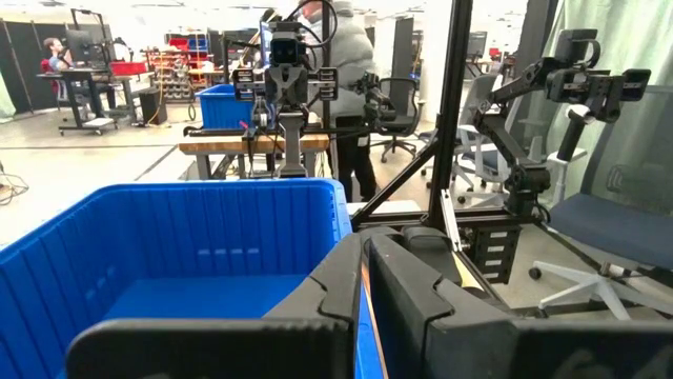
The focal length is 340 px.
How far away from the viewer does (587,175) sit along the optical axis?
2.027 meters

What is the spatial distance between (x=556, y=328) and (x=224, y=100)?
2.280 metres

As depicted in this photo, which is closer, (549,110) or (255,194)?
(255,194)

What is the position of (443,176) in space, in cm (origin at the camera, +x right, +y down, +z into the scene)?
(27.0, -4.1, 88.0)

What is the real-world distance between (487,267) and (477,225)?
152mm

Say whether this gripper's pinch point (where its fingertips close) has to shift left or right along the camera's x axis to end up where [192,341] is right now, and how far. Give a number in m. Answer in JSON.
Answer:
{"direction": "left", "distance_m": 0.025}

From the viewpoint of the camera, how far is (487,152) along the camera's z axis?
301.4 centimetres

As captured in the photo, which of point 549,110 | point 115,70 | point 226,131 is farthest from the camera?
point 115,70

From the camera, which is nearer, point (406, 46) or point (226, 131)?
point (226, 131)

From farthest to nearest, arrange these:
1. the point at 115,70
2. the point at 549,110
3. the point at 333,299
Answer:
the point at 115,70, the point at 549,110, the point at 333,299

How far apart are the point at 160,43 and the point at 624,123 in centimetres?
605.4

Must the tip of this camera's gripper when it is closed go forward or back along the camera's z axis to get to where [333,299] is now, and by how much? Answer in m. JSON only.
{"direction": "back", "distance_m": 0.045}

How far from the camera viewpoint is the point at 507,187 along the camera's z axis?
0.988m

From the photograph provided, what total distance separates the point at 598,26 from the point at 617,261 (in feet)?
5.963

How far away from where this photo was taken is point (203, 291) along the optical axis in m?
0.664

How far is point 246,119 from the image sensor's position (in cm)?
213.5

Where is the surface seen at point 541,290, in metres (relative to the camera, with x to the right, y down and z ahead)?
(1.292, 0.623, 2.155)

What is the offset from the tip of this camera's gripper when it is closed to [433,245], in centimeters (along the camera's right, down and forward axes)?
(21.3, 10.6, 68.9)

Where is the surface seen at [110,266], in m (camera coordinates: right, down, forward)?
(-0.417, 0.137, 0.618)

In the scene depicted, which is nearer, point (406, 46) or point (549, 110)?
point (549, 110)

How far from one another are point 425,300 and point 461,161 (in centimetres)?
362.9

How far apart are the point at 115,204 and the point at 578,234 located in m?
1.942

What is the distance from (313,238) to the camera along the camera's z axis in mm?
695

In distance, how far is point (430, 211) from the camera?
923 mm

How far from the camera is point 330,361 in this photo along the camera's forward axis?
0.118 feet

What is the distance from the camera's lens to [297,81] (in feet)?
2.014

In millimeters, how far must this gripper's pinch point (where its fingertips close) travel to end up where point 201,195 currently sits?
607
